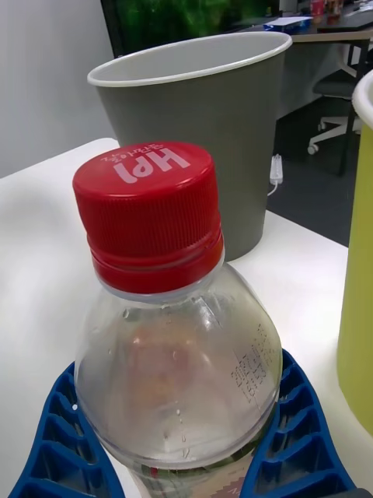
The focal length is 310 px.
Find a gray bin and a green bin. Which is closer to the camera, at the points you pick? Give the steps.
Gray bin: at (202, 131), depth ≈ 27.4 cm
Green bin: at (359, 296), depth ≈ 18.3 cm
Comparison: 18.3 < 27.4
Answer: green bin
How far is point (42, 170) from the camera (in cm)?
75.5
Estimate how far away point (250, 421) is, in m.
0.094
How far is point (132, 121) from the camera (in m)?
0.287
